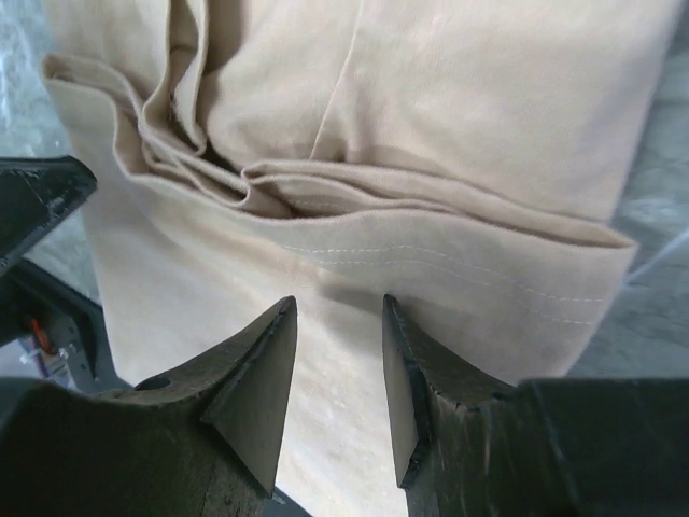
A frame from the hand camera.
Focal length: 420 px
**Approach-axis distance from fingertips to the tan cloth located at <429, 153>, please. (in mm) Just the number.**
20

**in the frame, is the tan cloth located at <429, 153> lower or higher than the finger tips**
higher

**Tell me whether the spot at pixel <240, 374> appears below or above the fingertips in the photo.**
below

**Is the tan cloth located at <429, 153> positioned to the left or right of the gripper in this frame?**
right

